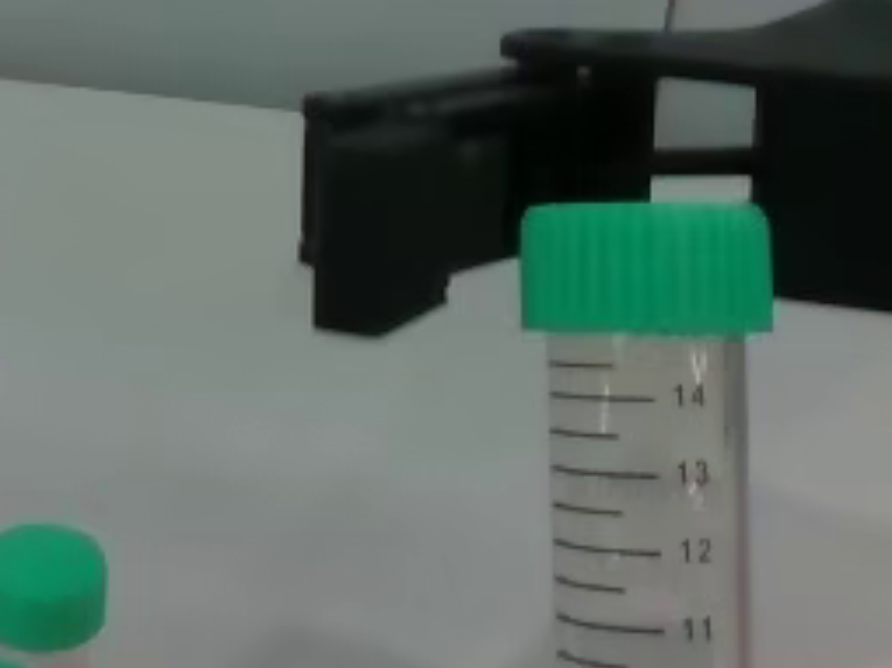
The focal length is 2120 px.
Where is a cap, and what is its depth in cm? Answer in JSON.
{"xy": [43, 578], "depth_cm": 33.4}
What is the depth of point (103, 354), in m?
0.626
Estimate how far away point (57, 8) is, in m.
0.809
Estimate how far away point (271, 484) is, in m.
0.570
